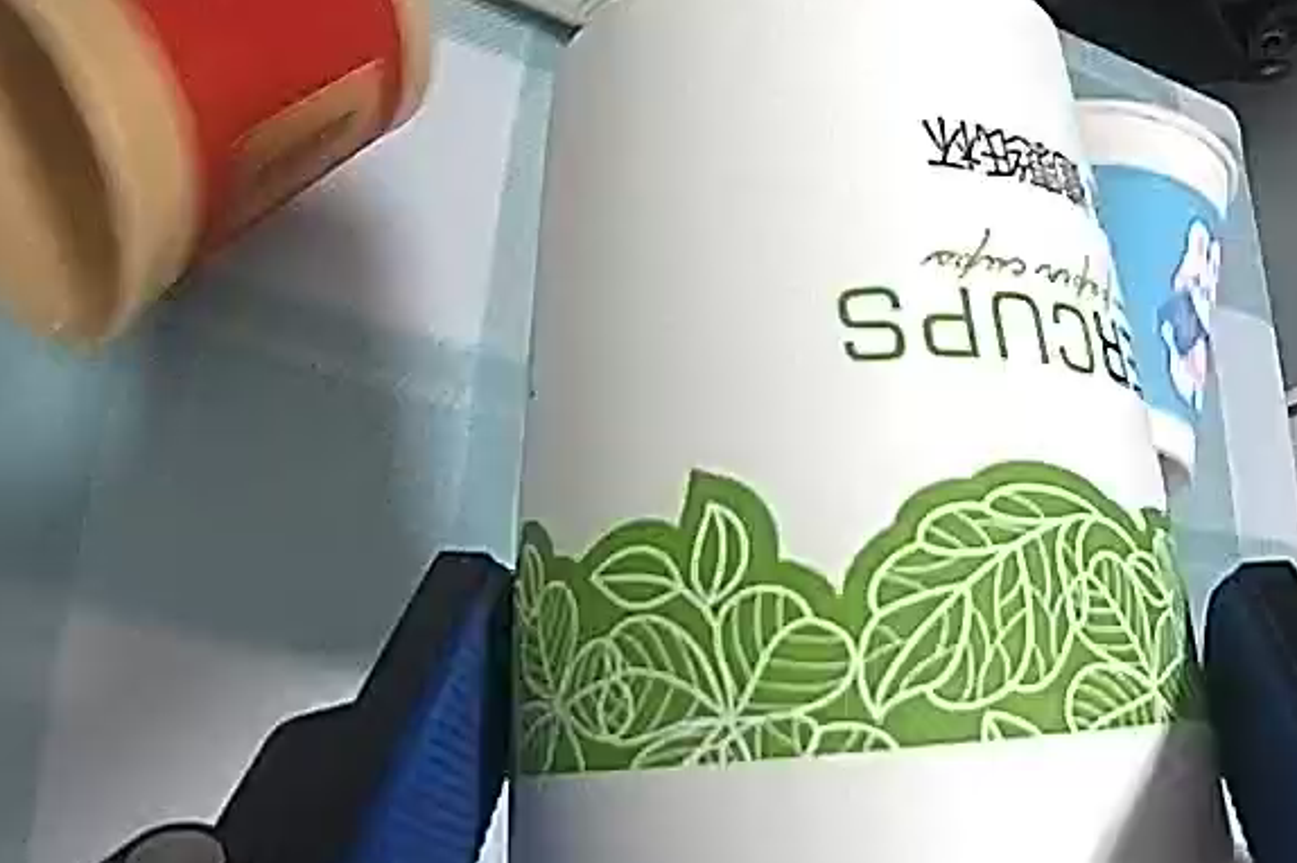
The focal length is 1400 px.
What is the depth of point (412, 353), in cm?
26.9
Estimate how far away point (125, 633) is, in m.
0.211
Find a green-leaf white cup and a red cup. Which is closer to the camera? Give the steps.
Green-leaf white cup: at (857, 692), depth ≈ 8.6 cm
Red cup: at (129, 91), depth ≈ 18.9 cm
Depths: 8.6 < 18.9
Closer: green-leaf white cup
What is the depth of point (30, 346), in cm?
22.2
